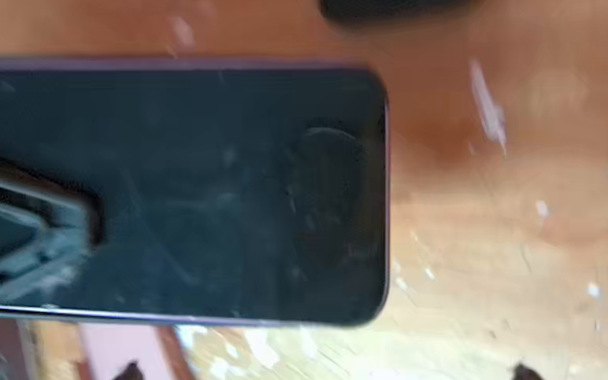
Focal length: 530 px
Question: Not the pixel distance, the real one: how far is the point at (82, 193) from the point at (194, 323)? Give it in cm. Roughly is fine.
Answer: 5

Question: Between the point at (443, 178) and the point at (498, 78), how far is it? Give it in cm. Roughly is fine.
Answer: 4

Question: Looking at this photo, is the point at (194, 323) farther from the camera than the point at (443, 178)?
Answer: no

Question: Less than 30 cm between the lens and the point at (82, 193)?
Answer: yes

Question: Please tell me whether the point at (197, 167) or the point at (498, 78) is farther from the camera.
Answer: point at (498, 78)

